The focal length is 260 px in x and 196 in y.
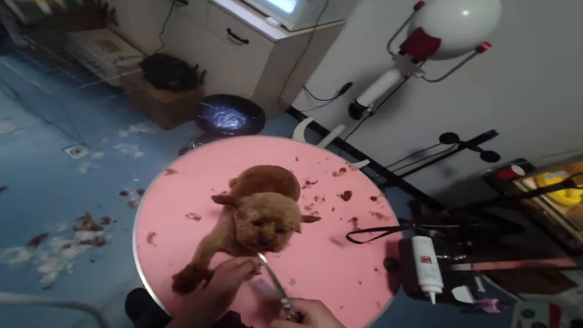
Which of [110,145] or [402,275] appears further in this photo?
[110,145]

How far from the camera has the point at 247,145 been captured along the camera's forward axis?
791mm

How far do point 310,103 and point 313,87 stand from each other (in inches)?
5.95

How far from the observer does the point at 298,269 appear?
0.61 metres

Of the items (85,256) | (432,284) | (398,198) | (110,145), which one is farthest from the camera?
(398,198)

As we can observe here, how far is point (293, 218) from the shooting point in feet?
1.44

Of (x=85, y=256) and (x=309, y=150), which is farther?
(x=85, y=256)

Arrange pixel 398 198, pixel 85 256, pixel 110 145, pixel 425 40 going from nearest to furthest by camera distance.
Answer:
pixel 425 40 → pixel 85 256 → pixel 110 145 → pixel 398 198

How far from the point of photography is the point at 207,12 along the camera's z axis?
1129mm

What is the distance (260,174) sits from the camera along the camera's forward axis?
60.9cm

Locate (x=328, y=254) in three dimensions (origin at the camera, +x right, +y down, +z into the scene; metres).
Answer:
(0.093, 0.306, 0.664)

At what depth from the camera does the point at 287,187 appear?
0.62 meters

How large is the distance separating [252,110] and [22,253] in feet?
4.60

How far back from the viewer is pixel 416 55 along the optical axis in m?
0.90

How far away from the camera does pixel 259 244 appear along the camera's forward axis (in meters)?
0.41

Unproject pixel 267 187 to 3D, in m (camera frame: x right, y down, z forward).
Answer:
(-0.055, 0.071, 0.586)

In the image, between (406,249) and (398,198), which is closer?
(406,249)

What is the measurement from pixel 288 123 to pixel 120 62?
1.10 m

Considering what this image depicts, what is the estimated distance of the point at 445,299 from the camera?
1.893 feet

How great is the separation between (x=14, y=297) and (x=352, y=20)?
7.831 ft

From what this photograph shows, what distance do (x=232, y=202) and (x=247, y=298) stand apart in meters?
0.30

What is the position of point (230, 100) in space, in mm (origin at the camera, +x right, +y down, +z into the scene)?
(-302, -405, 1282)

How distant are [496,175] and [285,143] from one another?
107.1 cm
